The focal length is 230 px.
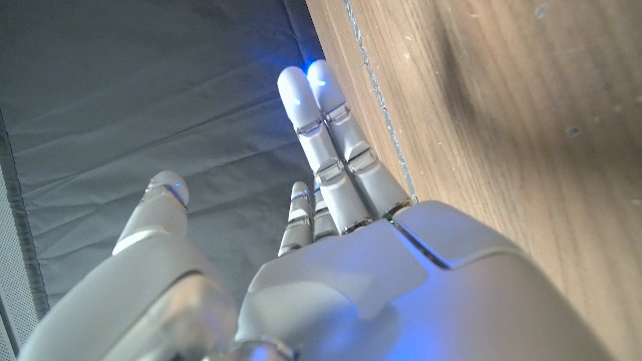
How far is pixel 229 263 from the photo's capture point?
514mm

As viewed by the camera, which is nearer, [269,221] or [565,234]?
[565,234]

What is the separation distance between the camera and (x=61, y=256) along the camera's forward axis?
0.518m

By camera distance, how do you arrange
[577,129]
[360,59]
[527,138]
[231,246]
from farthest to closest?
[231,246], [360,59], [527,138], [577,129]

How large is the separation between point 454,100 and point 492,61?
37 millimetres

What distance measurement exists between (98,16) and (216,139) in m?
0.396

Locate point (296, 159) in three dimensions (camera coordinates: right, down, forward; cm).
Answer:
(-4.7, -5.7, 53.1)

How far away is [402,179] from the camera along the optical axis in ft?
0.995

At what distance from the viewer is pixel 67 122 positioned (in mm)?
535

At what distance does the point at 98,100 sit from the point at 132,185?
205mm

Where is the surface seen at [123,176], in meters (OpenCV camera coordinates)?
(-0.452, -0.020, 0.527)

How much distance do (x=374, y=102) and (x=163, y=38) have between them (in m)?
0.549

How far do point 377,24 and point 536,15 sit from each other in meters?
0.161

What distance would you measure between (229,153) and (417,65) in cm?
45.2

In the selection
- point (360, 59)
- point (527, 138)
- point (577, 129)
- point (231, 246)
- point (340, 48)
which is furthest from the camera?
point (231, 246)

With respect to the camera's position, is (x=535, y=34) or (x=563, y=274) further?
(x=563, y=274)

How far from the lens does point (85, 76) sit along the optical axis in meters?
0.537

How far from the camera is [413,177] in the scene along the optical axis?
26.2 centimetres

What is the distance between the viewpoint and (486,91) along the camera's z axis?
12.3cm

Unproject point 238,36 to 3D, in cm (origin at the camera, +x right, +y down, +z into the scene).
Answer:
(-18.7, -32.9, 53.7)

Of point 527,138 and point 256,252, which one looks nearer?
point 527,138

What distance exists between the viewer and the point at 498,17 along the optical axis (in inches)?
4.03

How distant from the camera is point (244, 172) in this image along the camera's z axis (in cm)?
52.6
